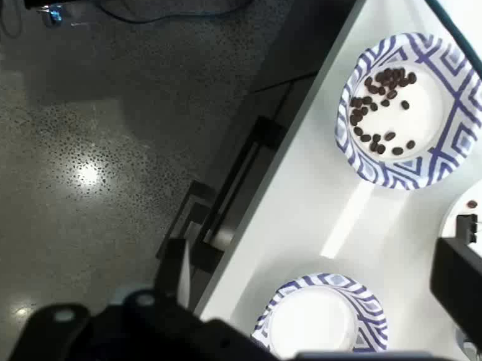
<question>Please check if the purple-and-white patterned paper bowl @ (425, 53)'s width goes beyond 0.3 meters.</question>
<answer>No</answer>
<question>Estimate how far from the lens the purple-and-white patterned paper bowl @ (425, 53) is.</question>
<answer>The purple-and-white patterned paper bowl @ (425, 53) sits about 45.1 centimeters away.</answer>
